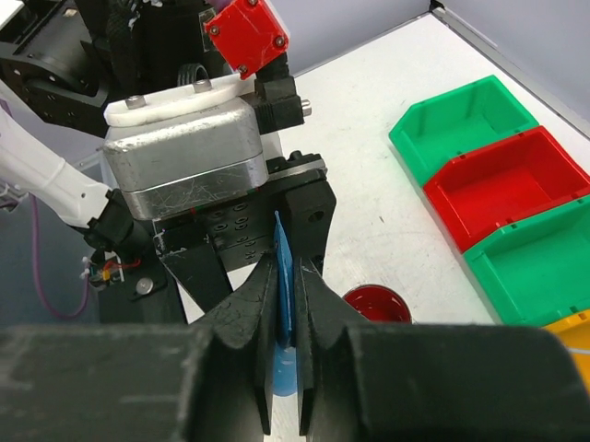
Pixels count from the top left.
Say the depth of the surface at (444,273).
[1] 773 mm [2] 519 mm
2
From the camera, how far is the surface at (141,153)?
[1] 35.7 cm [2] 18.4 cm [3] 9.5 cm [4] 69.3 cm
3
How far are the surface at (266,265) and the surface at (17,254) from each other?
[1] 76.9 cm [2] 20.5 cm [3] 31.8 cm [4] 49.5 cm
1
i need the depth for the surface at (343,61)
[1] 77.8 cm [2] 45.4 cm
1
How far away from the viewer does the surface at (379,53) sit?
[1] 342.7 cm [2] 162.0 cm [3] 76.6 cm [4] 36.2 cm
3
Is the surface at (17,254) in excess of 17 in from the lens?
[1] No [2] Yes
2
